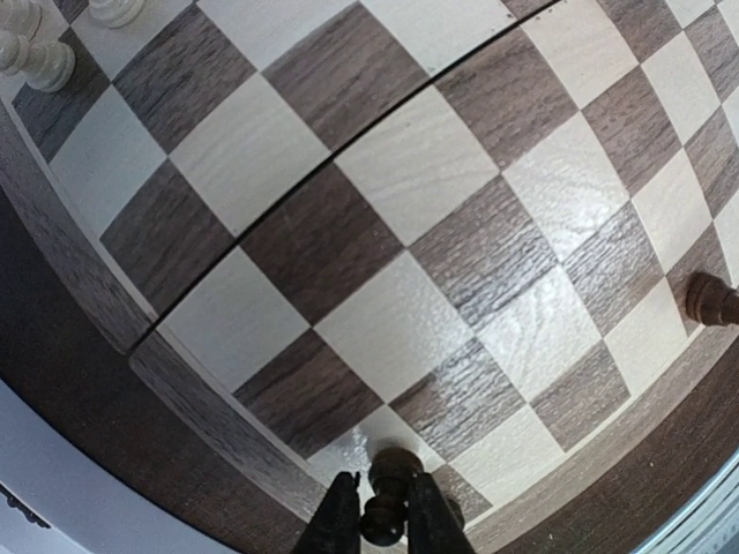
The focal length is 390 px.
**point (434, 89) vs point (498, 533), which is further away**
point (498, 533)

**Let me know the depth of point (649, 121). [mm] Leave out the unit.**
90

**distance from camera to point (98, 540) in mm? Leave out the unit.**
101

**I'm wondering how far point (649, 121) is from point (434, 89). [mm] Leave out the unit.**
68

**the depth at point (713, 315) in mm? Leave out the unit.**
95

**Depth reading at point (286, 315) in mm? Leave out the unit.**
95

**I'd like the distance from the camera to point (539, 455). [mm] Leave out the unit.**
113

